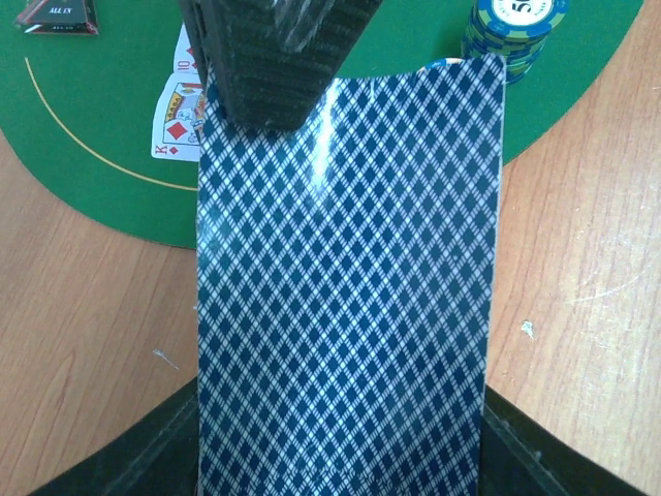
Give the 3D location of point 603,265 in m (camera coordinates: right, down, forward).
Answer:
(0.132, 0.008, 0.191)

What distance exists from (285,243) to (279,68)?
0.031m

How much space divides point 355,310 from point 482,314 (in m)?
0.023

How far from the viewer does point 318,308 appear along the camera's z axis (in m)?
0.077

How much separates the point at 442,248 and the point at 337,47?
0.134 feet

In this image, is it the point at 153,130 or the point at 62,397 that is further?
the point at 153,130

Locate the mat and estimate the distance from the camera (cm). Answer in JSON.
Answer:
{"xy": [103, 124], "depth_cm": 26.6}

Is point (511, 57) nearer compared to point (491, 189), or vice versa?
point (491, 189)

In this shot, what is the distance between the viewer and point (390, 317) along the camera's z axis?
7.5 centimetres

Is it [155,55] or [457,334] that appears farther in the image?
[155,55]

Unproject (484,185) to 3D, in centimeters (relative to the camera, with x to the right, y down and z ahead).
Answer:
(2.8, -1.1, 7.2)

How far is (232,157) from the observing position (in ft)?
0.249

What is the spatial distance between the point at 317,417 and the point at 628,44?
25.7cm

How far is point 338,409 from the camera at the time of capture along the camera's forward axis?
78 millimetres

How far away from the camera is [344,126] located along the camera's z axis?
0.076 meters

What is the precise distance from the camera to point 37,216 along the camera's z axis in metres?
0.261

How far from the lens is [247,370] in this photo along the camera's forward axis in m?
0.078

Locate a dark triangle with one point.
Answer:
(57, 16)

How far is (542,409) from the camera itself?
0.181m
